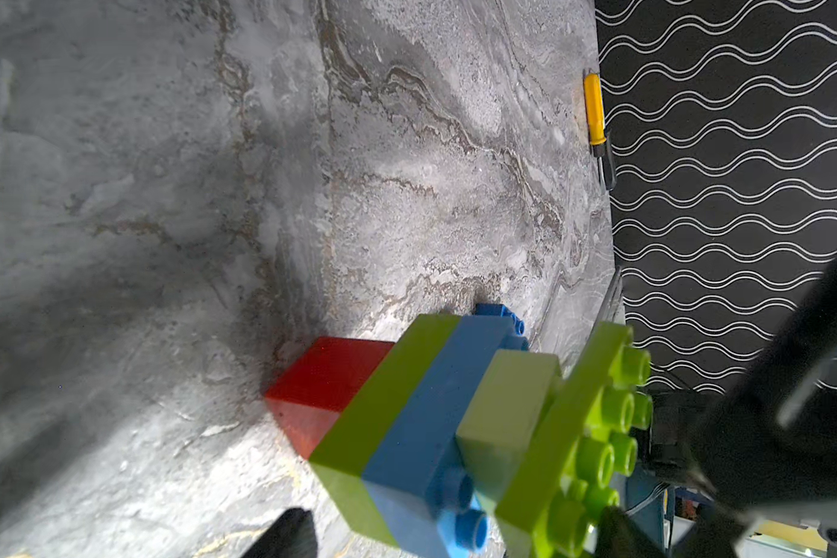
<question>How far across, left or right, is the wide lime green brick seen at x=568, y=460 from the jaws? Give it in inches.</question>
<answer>0.9 in to the right</answer>
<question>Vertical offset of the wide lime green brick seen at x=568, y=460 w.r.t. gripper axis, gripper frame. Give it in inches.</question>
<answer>0.9 in up</answer>
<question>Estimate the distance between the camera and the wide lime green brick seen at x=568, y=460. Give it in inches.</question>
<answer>3.3 in</answer>
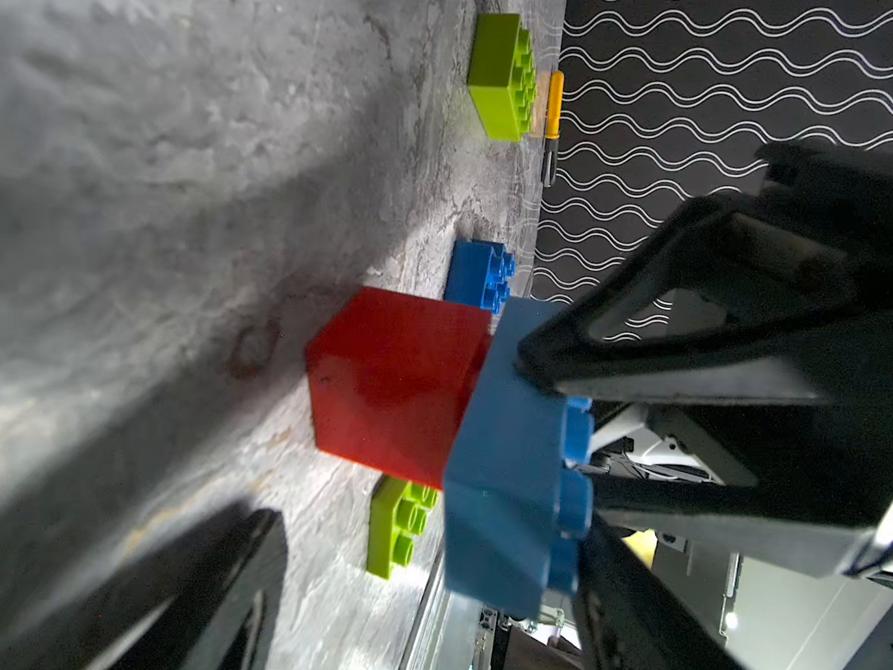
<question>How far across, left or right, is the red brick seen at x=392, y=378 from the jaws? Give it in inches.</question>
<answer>0.3 in to the left</answer>
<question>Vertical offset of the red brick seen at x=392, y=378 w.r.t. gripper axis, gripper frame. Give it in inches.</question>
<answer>1.0 in up</answer>
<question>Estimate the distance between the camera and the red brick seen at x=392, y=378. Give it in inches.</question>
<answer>3.9 in</answer>
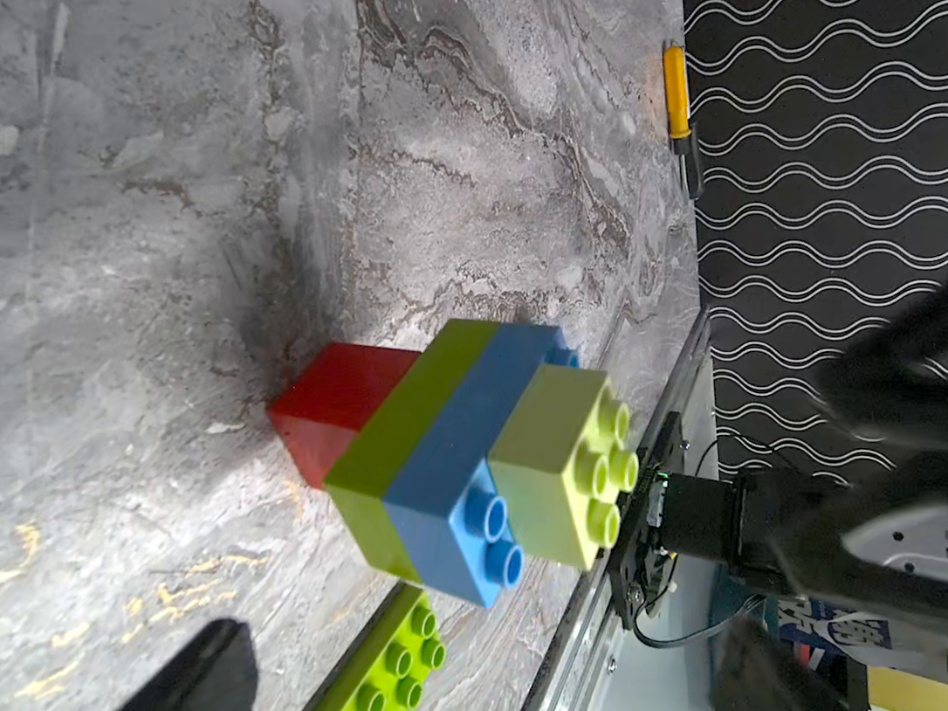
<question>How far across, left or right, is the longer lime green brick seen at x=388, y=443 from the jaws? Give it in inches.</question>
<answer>1.0 in to the left</answer>
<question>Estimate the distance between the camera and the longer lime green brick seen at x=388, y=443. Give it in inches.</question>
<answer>5.7 in</answer>
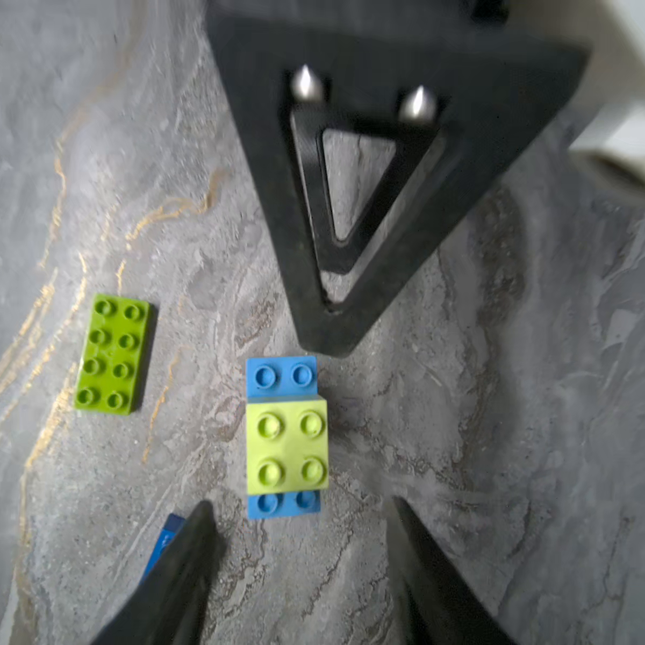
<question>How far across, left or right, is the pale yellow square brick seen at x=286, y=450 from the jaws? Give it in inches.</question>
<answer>0.3 in to the left</answer>
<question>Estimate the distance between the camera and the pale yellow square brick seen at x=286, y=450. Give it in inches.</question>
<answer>5.6 in</answer>
